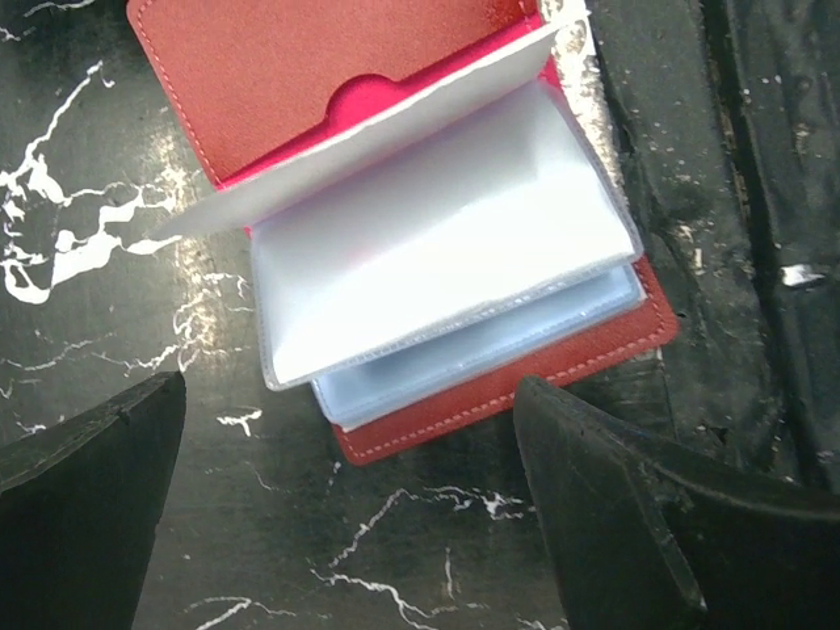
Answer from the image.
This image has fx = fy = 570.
Is the fingertip distance to the red card holder @ (225, 49) shorter than 0.2 metres? Yes or no?
Yes
Give the horizontal offset in the image from the fingertips to the wallet.
0.026 metres right to line up with the wallet.
Moving forward 0.03 metres along where it's aimed, does the hand stay short of the wallet? Yes or no?
No
